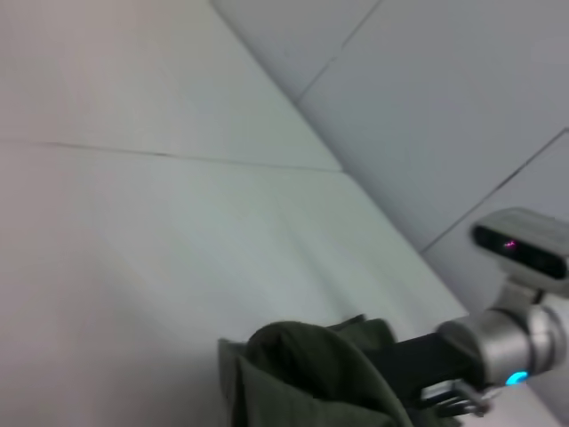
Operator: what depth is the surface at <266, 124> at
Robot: Approximately 89.8cm
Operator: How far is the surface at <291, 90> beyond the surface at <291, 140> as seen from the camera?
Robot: Approximately 18.7cm
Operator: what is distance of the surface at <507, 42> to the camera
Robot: Approximately 89.8cm
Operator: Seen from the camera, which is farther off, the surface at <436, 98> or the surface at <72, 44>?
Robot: The surface at <436, 98>
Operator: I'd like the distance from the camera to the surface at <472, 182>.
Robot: Approximately 93.9cm
